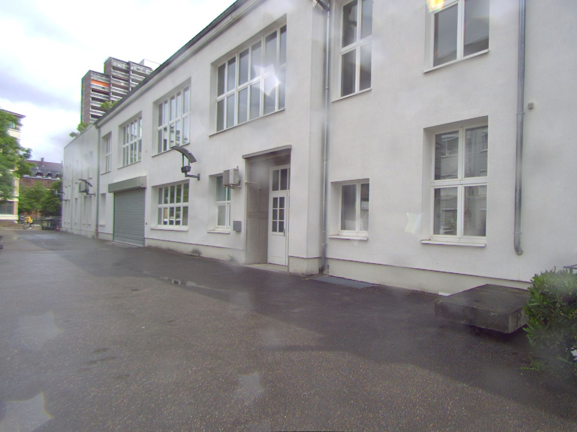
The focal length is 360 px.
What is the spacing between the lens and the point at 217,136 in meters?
13.5

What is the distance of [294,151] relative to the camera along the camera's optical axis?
10.0 m

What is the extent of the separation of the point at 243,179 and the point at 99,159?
2075cm

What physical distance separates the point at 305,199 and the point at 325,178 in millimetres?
821

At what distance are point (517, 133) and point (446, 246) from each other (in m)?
2.39

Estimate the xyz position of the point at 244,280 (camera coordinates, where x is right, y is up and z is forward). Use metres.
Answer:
(-1.48, -2.12, 12.18)

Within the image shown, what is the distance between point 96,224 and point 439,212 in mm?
26951

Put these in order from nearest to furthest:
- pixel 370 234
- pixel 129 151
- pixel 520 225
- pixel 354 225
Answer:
pixel 520 225
pixel 370 234
pixel 354 225
pixel 129 151

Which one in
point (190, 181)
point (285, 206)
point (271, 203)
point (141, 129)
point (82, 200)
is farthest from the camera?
point (82, 200)

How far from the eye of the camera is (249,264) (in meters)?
11.6

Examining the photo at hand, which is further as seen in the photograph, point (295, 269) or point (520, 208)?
point (295, 269)

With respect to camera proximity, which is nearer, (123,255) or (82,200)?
(123,255)

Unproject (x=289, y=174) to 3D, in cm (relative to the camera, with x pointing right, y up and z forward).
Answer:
(5, 113, 1011)

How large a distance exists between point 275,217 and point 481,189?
6.75 meters

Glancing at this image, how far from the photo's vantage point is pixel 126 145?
23.2 m

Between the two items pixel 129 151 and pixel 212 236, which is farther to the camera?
pixel 129 151

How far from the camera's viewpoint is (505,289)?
598 cm

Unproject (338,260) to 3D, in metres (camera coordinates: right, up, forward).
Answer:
(1.34, -1.14, 9.45)

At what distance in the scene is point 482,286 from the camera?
6.33m

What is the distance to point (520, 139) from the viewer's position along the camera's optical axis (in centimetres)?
603

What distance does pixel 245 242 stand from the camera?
12.0 m

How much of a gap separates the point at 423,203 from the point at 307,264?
11.6 feet

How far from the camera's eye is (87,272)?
10.3m
